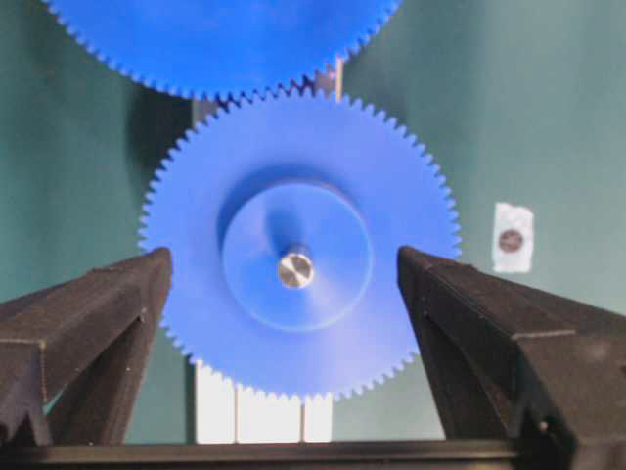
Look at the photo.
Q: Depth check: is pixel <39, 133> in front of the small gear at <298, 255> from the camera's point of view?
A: no
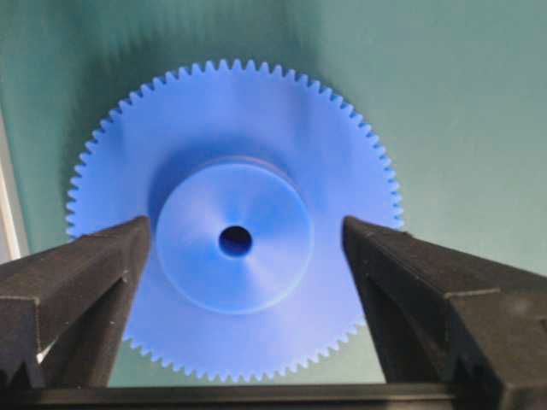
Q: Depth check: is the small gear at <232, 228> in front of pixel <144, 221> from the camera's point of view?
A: no
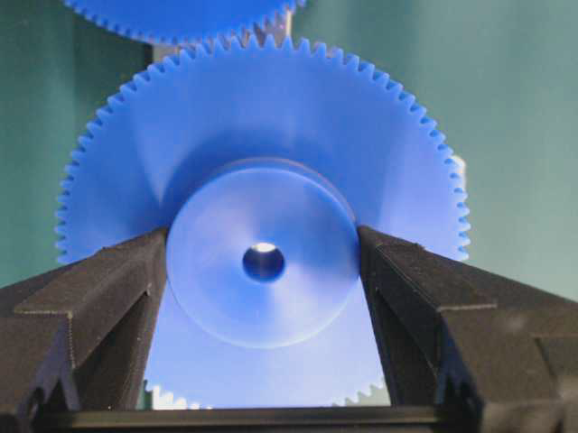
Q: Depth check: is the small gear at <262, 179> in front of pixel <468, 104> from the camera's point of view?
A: yes
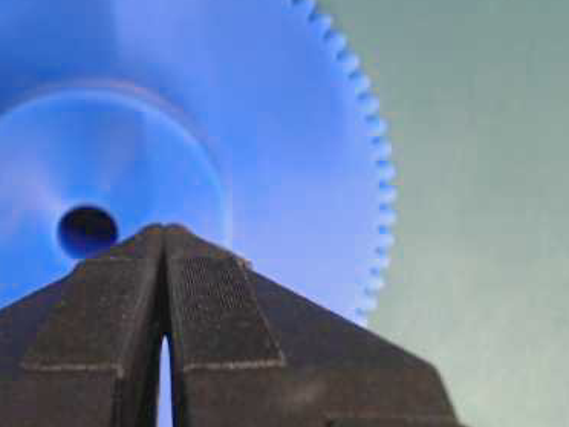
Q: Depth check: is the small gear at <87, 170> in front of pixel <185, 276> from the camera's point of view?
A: no
